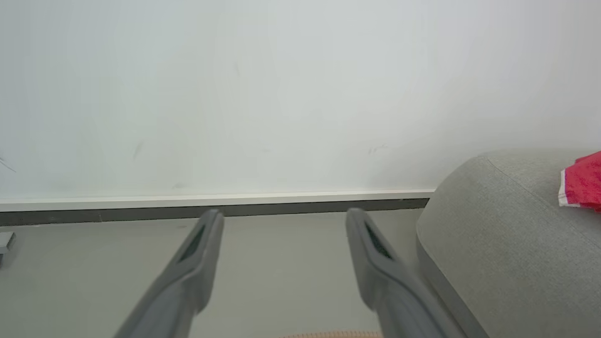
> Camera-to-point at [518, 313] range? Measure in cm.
approx. 45 cm
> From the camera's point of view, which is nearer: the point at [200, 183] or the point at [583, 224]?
the point at [583, 224]
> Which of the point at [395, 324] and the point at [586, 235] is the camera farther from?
the point at [586, 235]
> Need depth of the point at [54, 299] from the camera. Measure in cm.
approx. 50 cm
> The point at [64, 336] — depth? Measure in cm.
approx. 45 cm
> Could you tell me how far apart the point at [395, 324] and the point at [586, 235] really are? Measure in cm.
approx. 51 cm
